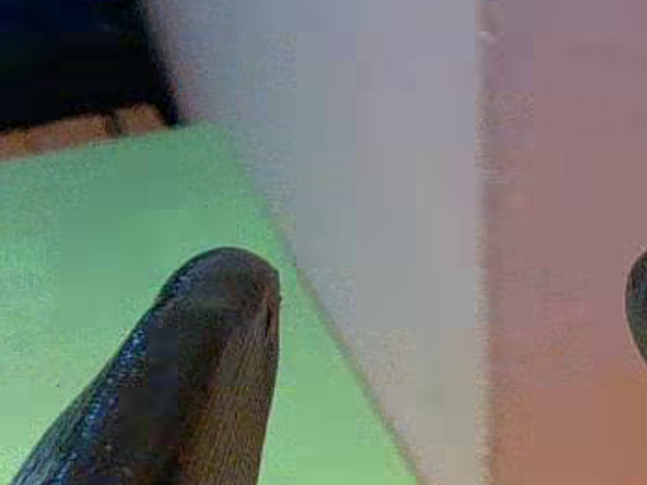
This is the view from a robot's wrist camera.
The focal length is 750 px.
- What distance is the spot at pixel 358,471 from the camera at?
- 13.1 in.
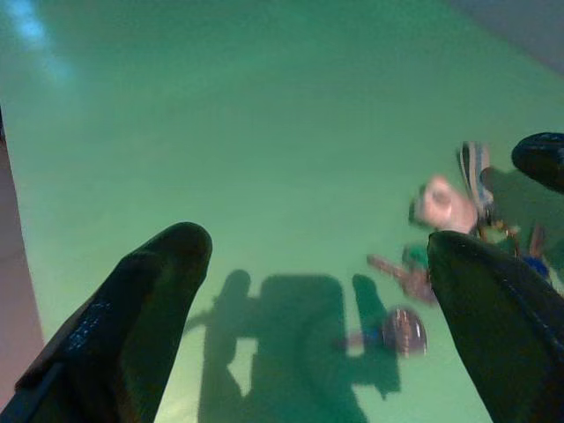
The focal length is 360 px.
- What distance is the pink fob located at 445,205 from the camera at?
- 8.8 in.
